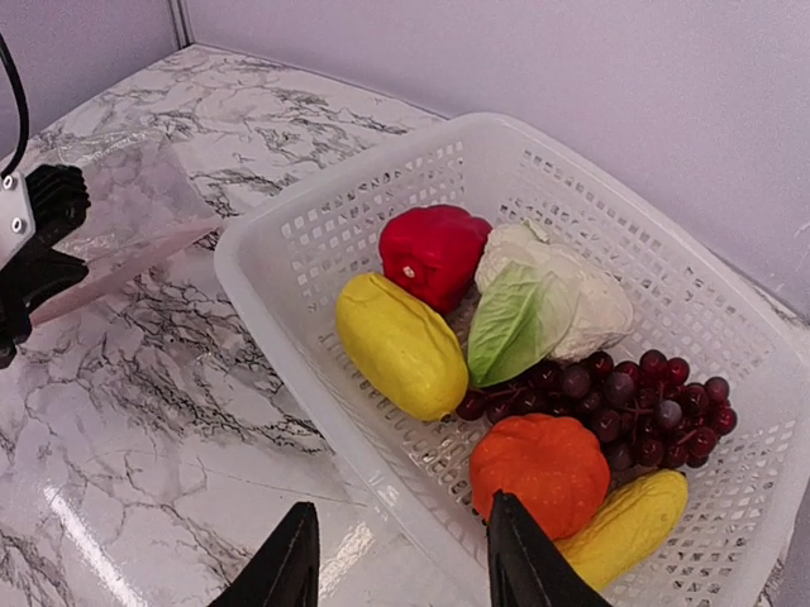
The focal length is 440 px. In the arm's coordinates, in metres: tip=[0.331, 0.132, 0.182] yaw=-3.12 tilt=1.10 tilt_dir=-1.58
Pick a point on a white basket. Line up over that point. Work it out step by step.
White basket: pixel (291, 253)
Going straight down, the gripper lands at: (383, 559)
Offset right in the image: about -0.062 m
Offset up in the image: about 0.178 m
Image right, in the arm's axes = (cos(yaw), sin(yaw)) = (cos(-3.12), sin(-3.12)) = (-1.000, -0.022)
Image up, in the arm's axes = (-sin(yaw), cos(yaw)) = (0.022, -1.000)
Move = offset right * image right + offset up * image up = -0.062 * (-1.000, -0.022) + 0.178 * (0.022, -1.000) = (0.066, -0.177) m
Target = tip + move = (0.331, 0.132) + (0.066, -0.177) = (0.397, -0.045) m
Distance to move = sqrt(0.066^2 + (-0.177)^2) = 0.189 m
Lined up to begin with (within 0.02 m)? 0.189 >= 0.02, so no
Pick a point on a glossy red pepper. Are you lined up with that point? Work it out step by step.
Glossy red pepper: pixel (432, 245)
Going straight down, the gripper lands at: (383, 559)
Offset right in the image: about 0.030 m
Offset up in the image: about 0.185 m
Image right, in the arm's axes = (cos(yaw), sin(yaw)) = (cos(-3.12), sin(-3.12)) = (-1.000, -0.022)
Image up, in the arm's axes = (-sin(yaw), cos(yaw)) = (0.022, -1.000)
Move = offset right * image right + offset up * image up = 0.030 * (-1.000, -0.022) + 0.185 * (0.022, -1.000) = (-0.026, -0.186) m
Target = tip + move = (0.331, 0.132) + (-0.026, -0.186) = (0.305, -0.054) m
Distance to move = sqrt((-0.026)^2 + (-0.186)^2) = 0.188 m
Lined up (within 0.02 m)? 0.188 >= 0.02, so no
